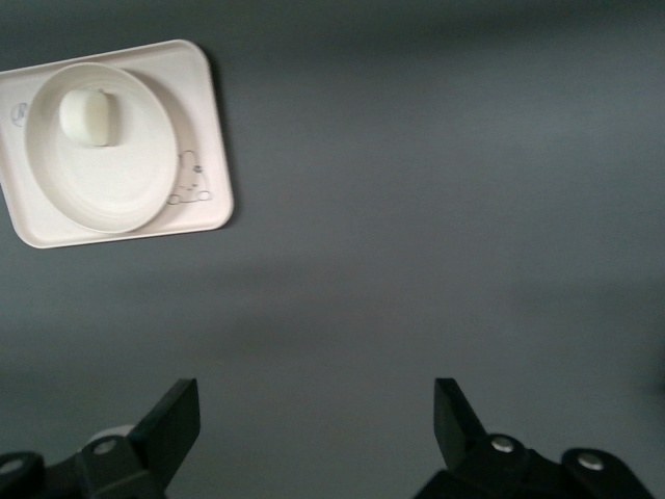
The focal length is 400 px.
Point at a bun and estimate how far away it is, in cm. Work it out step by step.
Pixel: (88, 114)
Opposite edges: (85, 89), (85, 145)
Apparent size = 145 - 89 = 56 px
Physical size ≈ 6.2 cm
Distance from the camera = focal length × physical size / apparent size = 400 × 6.2 / 56 = 44.3 cm
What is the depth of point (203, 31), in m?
0.46
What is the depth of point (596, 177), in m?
0.44
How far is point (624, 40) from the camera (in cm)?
41.2
